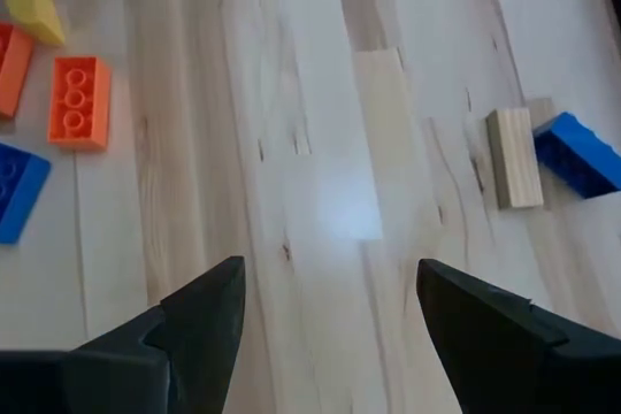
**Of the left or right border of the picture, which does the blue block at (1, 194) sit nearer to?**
left

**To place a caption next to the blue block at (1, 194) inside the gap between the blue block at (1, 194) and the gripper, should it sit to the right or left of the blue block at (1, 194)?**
right

